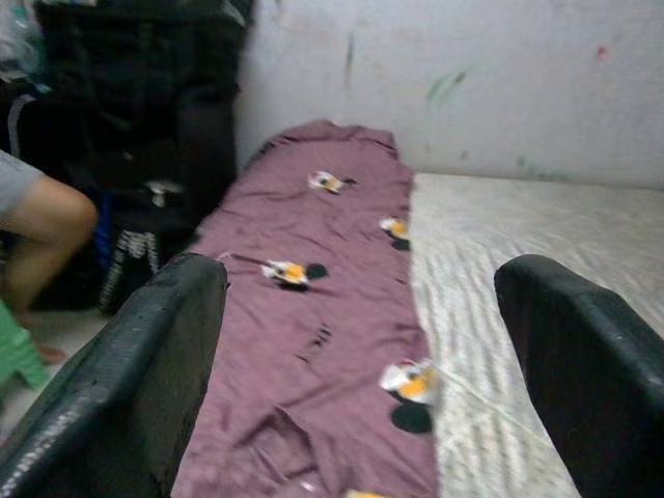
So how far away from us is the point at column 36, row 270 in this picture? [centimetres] Approx. 94.8 centimetres
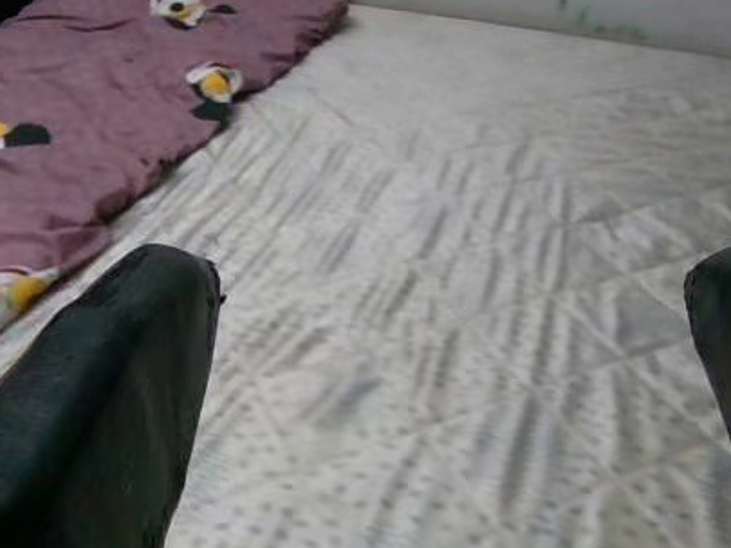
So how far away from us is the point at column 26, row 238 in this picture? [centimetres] Approx. 68.7 centimetres
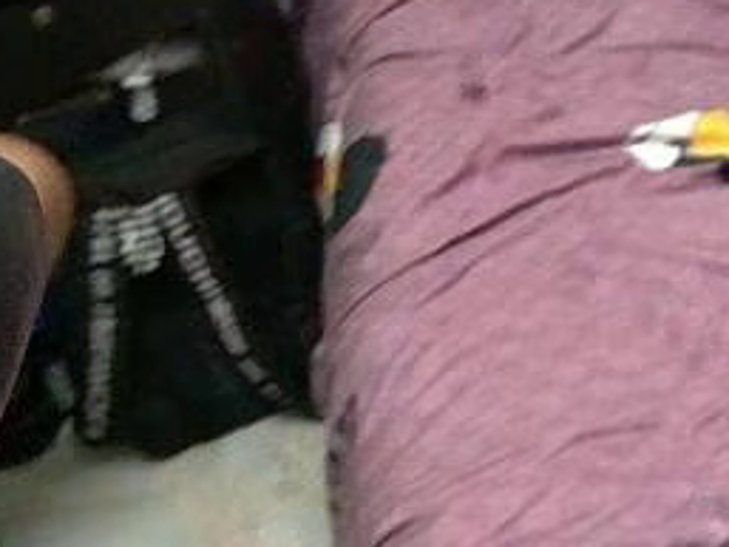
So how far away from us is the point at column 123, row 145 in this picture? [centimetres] Approx. 116.9 centimetres
